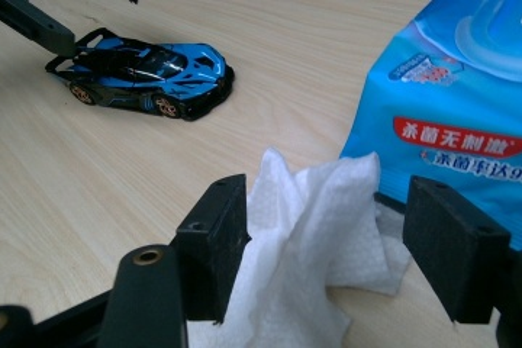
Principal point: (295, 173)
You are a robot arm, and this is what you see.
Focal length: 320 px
**Locate the toy car in 3D relative to the camera. Output x, y, z in cm, where the axes are x right, y down, z forward.**
(-9.5, -7.0, 23.6)

**What is the position of the white textured cloth wipe expressed in the camera frame? Axes: x right, y down, z forward. Answer in cm.**
(0.9, 2.7, 11.8)

